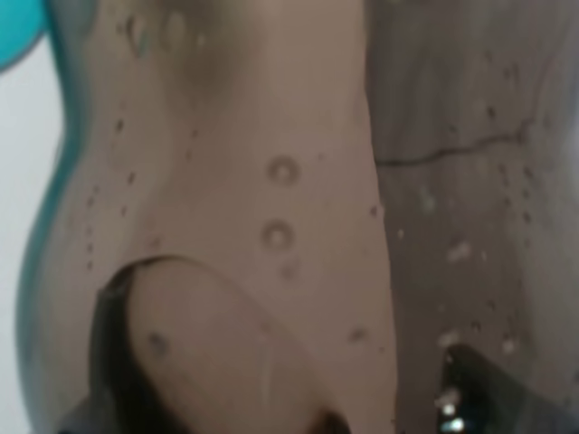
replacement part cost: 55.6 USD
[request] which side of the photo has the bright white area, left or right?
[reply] left side
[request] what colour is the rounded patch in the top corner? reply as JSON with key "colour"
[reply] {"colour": "teal"}
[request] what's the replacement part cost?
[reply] 55.6 USD
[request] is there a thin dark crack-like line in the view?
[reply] yes, there is
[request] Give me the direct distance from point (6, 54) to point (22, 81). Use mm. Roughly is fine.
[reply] 11 mm
